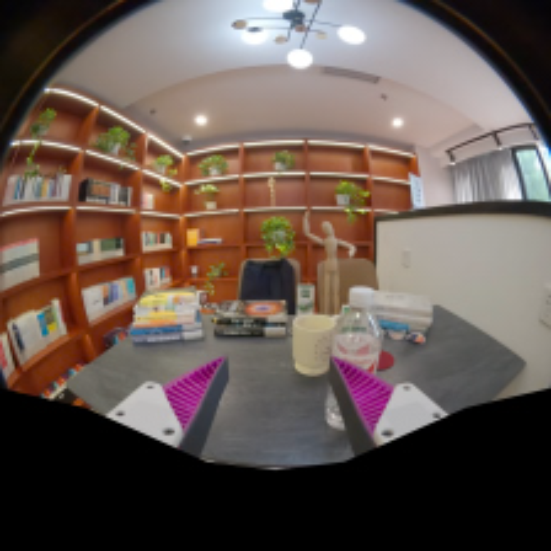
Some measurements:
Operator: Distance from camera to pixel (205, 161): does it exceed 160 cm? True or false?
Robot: True
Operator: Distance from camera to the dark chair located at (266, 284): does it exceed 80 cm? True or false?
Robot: True
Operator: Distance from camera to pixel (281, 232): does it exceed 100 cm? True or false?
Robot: True
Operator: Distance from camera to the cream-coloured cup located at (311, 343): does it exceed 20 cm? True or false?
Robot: True
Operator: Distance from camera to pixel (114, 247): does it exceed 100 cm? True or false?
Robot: True
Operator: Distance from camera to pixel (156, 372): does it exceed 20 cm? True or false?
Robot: True
